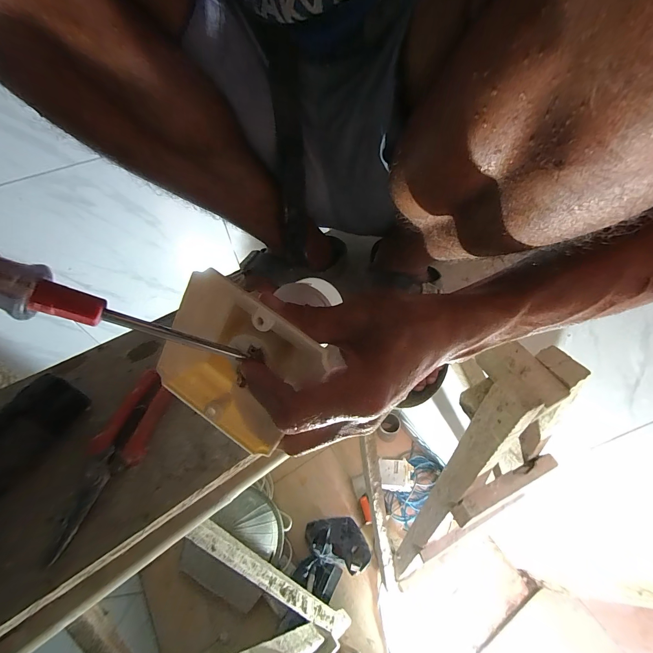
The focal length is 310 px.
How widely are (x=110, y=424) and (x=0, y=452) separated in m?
0.078

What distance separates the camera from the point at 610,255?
0.189 metres

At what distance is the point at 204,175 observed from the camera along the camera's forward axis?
26.6cm

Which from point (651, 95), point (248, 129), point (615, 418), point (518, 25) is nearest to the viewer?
point (651, 95)

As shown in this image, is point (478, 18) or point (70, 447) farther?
point (70, 447)

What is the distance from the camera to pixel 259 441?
188 mm

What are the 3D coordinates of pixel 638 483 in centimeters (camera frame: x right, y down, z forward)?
(74.3, 37.4, 73.9)

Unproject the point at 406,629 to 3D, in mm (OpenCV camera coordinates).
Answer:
(355, 1343, 1377)

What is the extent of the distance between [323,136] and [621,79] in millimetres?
252

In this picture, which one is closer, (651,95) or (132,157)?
(651,95)

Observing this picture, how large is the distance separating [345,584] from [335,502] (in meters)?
0.327

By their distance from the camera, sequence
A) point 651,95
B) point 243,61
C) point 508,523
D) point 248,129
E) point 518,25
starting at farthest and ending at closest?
point 508,523, point 248,129, point 243,61, point 518,25, point 651,95

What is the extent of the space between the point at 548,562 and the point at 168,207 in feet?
5.732

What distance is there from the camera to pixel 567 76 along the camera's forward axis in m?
0.087

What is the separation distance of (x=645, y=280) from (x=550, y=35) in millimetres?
181

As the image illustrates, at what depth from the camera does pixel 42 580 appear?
0.247m

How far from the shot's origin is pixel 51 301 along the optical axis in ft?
0.430

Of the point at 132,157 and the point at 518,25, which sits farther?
the point at 132,157

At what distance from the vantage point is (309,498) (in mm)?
1595

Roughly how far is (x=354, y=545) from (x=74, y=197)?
1642 mm

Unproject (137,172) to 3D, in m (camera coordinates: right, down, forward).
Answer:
(-0.150, -0.123, 0.247)

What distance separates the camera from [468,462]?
0.549 meters

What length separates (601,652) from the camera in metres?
1.320
